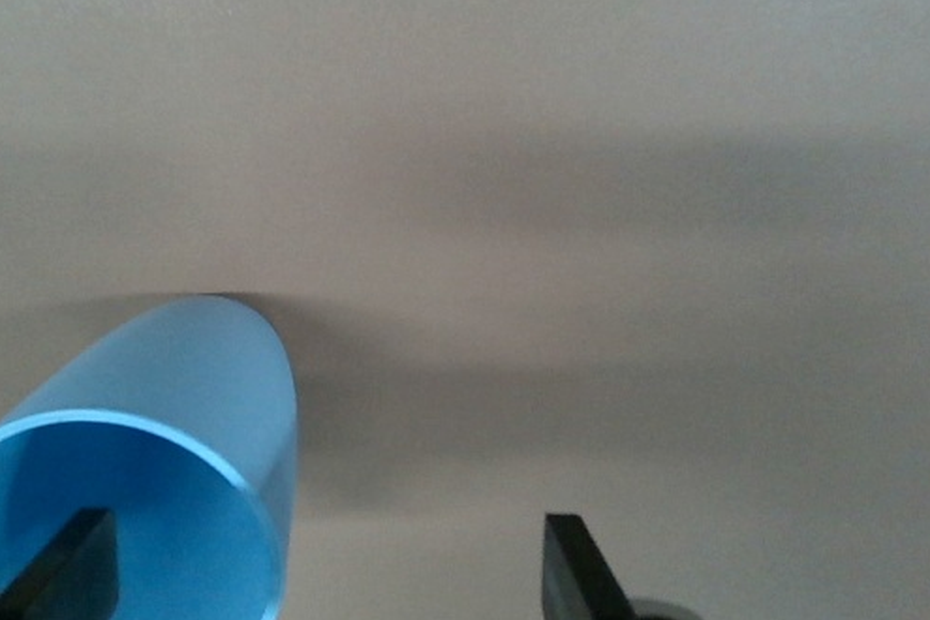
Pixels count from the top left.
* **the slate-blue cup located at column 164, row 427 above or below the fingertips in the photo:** above
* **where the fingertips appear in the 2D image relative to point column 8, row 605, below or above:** above
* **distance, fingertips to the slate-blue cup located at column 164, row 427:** 4.6 centimetres
